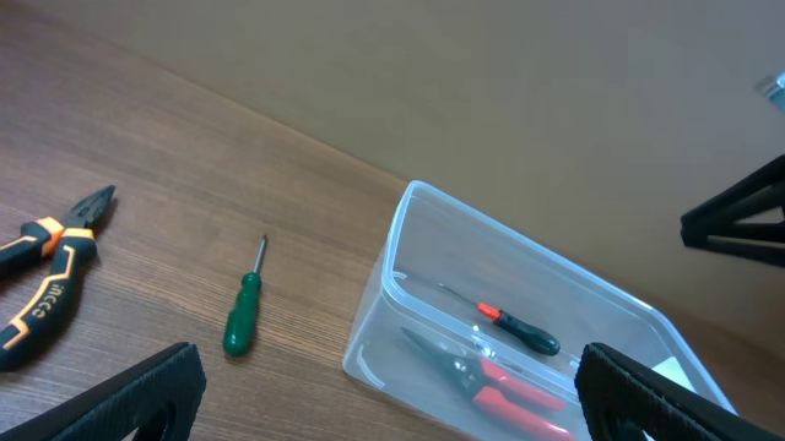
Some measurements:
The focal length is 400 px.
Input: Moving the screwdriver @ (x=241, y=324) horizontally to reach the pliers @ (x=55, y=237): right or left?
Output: left
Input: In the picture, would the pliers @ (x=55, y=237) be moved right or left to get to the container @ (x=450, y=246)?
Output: right
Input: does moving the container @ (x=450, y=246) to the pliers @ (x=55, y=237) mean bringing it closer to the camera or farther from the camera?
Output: closer
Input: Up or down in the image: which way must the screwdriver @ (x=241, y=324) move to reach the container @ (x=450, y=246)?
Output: up
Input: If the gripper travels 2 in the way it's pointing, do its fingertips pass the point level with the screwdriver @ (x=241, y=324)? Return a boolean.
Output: false
